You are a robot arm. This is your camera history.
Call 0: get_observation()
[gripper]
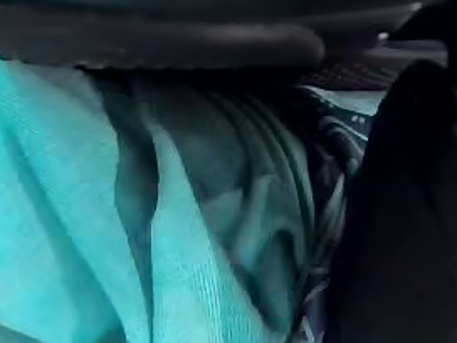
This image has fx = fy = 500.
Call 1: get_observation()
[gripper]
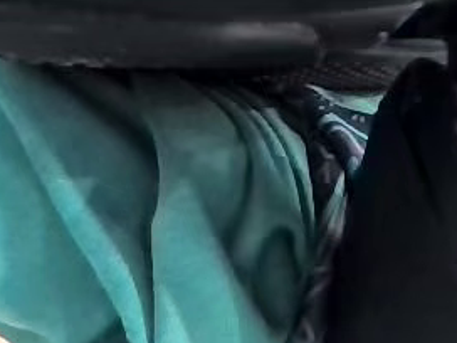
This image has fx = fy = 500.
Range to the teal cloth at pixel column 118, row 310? It's roughly 7.5 cm from the lens.
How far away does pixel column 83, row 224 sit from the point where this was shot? About 7.6 cm.
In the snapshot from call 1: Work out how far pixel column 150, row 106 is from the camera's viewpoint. Pixel column 150, row 106 sits about 8.0 cm away.
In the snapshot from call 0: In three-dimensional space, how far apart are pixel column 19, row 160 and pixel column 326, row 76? They're about 5.2 cm apart.
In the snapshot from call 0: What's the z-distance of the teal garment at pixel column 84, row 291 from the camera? It's roughly 8.3 cm from the lens.
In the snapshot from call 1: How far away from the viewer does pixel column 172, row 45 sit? It's roughly 6.2 cm from the lens.
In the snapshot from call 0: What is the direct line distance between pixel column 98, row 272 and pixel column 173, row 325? Best guess: 1.4 cm.
